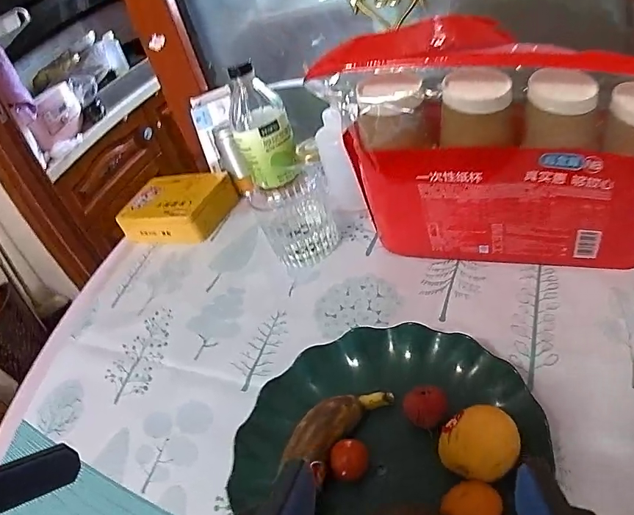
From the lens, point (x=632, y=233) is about 33.3 cm away.
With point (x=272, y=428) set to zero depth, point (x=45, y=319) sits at 114.0 cm.
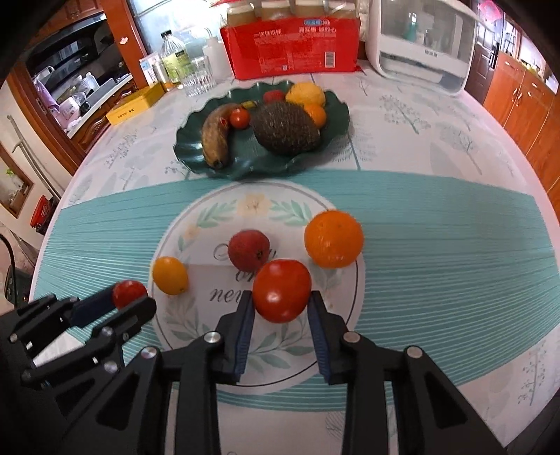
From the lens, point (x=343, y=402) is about 12.2 cm away.
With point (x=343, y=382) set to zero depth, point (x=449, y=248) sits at 9.9 cm.
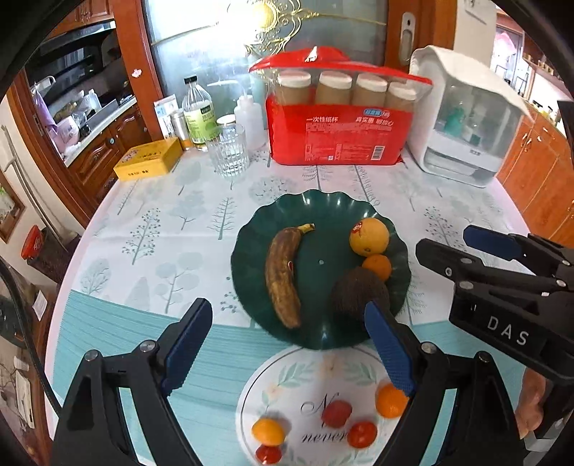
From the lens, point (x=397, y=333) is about 8.1 cm away.
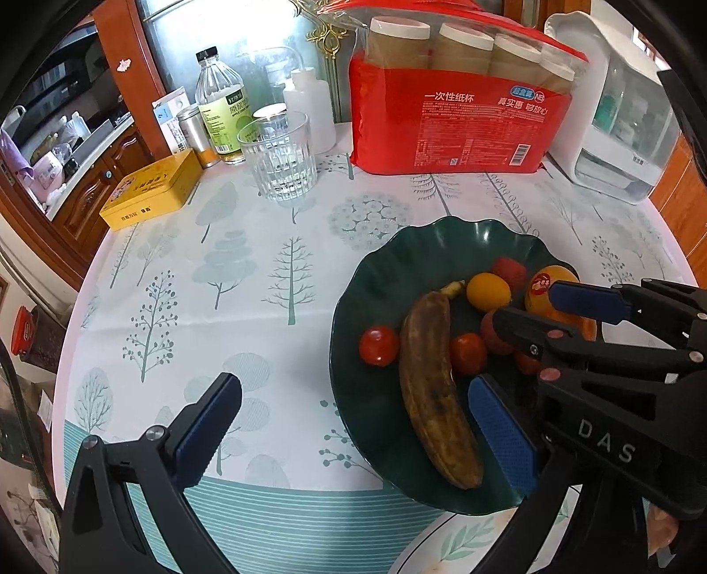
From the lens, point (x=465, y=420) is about 14.4 cm away.
